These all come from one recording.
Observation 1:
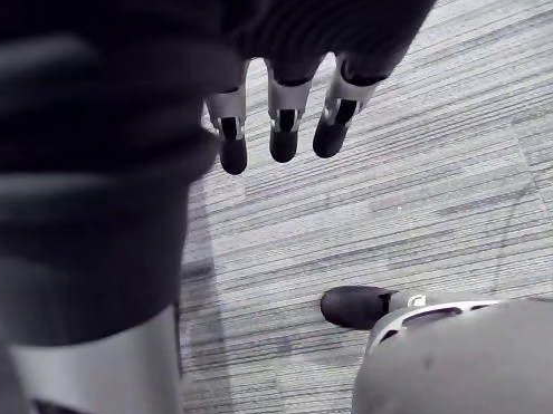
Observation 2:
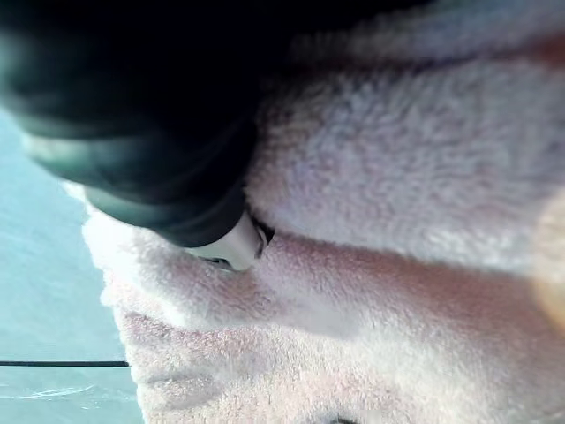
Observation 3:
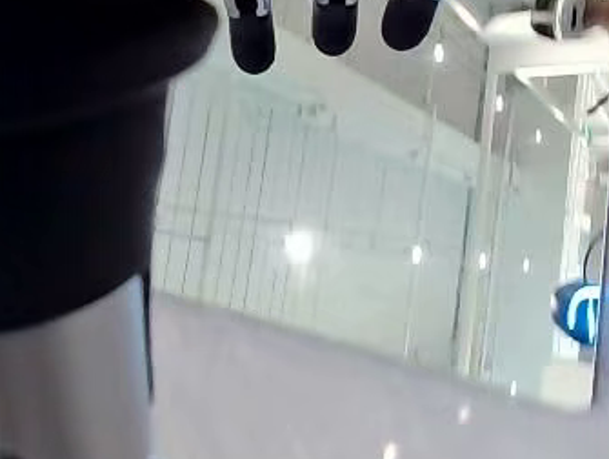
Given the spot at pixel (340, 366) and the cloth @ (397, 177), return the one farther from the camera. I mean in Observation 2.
That would be the spot at pixel (340, 366).
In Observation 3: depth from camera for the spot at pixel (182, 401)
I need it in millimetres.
660 mm or so.
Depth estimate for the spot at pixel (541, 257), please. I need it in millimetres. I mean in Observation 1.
Roughly 543 mm from the viewpoint.
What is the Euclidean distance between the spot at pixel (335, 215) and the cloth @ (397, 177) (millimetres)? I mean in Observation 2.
Roughly 23 mm in a straight line.
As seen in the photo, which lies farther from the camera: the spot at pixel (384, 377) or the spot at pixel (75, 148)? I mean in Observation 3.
The spot at pixel (384, 377) is the farther one.
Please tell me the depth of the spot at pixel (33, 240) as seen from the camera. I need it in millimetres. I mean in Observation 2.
The spot at pixel (33, 240) sits about 234 mm away.
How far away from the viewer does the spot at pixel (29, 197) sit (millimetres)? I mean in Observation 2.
Somewhere near 224 mm.
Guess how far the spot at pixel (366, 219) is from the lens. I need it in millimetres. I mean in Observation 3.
The camera is 545 mm from the spot at pixel (366, 219).
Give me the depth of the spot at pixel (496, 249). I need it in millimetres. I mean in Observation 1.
Estimated at 562 mm.
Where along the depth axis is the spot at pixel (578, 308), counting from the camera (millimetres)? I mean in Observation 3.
Somewhere near 432 mm.
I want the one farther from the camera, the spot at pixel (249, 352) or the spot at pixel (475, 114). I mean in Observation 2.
It's the spot at pixel (249, 352).
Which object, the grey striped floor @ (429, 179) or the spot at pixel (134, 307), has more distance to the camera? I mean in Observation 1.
It would be the grey striped floor @ (429, 179).
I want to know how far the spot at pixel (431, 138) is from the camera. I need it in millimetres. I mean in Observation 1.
I'd say 644 mm.
